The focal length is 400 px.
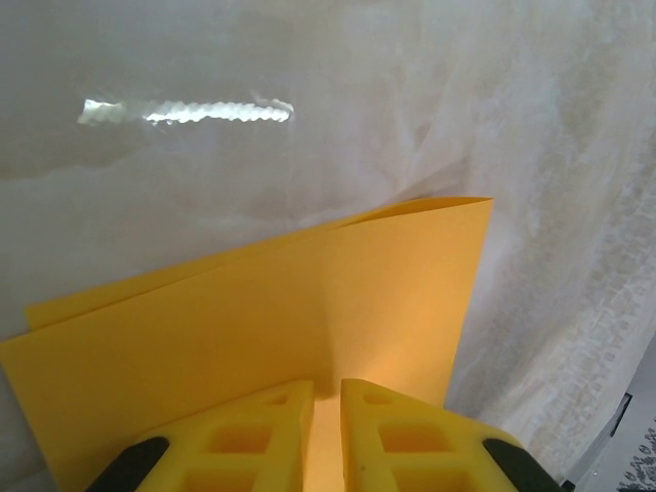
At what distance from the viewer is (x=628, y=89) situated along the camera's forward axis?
15.1cm

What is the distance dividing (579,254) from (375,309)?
5.61 inches

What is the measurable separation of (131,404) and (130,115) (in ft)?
0.147

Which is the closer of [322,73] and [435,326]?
[322,73]

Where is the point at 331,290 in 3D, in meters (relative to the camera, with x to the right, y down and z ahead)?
(0.002, 0.008, 0.083)

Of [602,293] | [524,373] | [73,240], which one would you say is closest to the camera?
[73,240]

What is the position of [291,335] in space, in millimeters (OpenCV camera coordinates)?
(-6, 17, 81)

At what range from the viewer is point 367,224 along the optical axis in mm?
82

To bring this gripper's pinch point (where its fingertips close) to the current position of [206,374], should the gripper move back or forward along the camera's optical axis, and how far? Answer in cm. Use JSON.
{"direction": "back", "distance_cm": 2.2}

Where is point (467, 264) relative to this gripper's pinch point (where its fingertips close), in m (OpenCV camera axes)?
(0.041, -0.030, 0.021)

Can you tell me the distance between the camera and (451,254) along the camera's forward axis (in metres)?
0.107

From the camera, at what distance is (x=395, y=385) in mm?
117

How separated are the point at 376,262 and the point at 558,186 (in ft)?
0.303

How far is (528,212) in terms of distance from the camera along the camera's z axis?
13.4 cm

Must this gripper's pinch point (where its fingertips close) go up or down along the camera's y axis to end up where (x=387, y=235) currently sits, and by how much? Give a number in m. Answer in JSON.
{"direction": "up", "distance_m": 0.037}

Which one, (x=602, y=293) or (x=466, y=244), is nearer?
(x=466, y=244)

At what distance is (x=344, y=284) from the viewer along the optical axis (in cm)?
8.5

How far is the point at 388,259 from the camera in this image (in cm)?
9.1

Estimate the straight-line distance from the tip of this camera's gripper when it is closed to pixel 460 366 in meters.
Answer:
0.071

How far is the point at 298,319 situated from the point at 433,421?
0.101 feet

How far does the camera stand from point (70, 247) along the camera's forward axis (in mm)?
50

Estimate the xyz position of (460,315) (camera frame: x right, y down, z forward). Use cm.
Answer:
(4.3, 2.0, 12.4)

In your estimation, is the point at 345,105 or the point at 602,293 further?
the point at 602,293

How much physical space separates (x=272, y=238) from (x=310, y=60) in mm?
29

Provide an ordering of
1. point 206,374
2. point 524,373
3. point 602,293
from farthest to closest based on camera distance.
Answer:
point 602,293, point 524,373, point 206,374

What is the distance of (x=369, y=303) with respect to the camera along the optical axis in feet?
0.305
